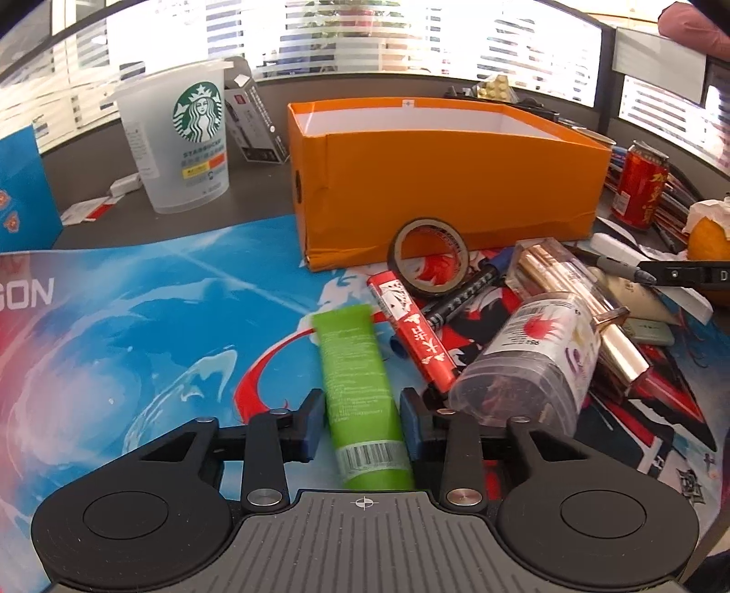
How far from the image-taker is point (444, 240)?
259 mm

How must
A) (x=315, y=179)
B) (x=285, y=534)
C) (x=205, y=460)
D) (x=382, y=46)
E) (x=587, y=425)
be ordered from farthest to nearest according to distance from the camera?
(x=382, y=46) > (x=315, y=179) > (x=587, y=425) > (x=205, y=460) > (x=285, y=534)

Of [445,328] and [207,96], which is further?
[207,96]

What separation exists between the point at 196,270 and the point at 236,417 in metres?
0.152

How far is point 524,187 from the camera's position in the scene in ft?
0.788

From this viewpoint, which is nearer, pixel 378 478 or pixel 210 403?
pixel 378 478

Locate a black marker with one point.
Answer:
[460, 296]

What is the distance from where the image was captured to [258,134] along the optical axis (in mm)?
413

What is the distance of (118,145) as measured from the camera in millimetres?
411

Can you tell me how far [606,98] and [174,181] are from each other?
84.0 centimetres

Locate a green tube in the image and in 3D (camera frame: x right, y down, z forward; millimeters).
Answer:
(353,364), at (-6, 25, 169)

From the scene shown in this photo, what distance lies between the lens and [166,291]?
24.0 cm

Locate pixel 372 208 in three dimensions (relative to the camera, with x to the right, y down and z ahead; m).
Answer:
(0.005, -0.073, 0.226)

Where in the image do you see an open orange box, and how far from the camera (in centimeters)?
(438, 182), 22.2 centimeters

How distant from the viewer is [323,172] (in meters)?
0.201

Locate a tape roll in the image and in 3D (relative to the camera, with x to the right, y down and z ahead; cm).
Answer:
[428, 255], at (5.0, -4.8, 26.8)

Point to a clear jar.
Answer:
(529, 360)

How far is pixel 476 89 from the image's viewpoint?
47.0 cm

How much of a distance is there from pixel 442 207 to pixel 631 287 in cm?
15.8

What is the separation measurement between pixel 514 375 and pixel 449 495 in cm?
7.8

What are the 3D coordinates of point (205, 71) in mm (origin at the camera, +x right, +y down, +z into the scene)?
(-175, -263, 268)

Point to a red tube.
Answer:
(413, 325)

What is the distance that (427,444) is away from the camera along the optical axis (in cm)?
9.4
